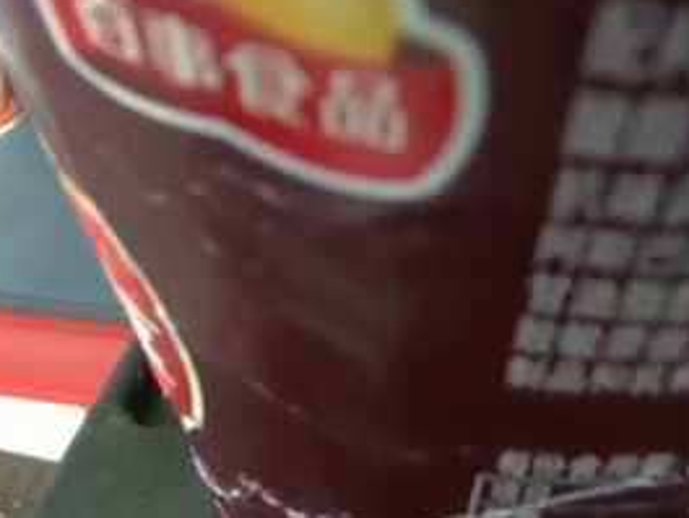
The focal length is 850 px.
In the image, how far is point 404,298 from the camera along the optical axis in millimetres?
45

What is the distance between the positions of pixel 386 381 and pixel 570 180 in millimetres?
18

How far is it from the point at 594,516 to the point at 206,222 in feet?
0.111

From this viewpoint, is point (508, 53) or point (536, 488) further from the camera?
point (536, 488)

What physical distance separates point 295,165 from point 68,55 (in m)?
0.012

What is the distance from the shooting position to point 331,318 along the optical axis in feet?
0.158

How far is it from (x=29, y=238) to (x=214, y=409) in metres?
0.347

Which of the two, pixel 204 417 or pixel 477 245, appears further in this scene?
pixel 204 417

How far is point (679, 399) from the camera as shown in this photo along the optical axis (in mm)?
48

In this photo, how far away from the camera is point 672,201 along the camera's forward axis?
38mm

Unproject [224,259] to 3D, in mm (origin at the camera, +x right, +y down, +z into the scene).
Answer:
(-6, 0, 48)

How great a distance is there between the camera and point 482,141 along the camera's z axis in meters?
0.037

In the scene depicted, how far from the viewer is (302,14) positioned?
3.5cm

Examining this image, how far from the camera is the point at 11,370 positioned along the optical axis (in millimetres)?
366

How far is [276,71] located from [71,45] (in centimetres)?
1.1

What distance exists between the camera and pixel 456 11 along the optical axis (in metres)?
0.033

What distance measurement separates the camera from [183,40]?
1.49 inches

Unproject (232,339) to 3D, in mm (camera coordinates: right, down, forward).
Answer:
(-7, 5, 53)

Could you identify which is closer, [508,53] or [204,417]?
[508,53]

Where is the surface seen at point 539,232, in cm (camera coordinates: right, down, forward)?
(0.9, -0.1, 4.0)
